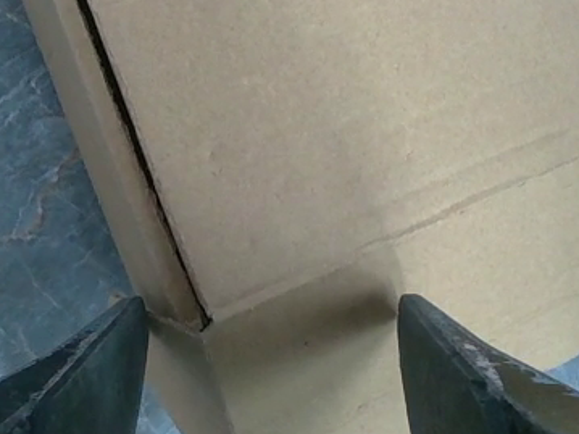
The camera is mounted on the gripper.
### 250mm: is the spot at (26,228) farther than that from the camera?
No.

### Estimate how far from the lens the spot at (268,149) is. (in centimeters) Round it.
13cm.

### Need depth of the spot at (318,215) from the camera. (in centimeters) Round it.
14cm.

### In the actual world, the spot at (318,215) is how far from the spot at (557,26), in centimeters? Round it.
9cm.

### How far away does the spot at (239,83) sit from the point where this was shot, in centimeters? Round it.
13cm.

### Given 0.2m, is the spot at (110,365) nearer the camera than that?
Yes.

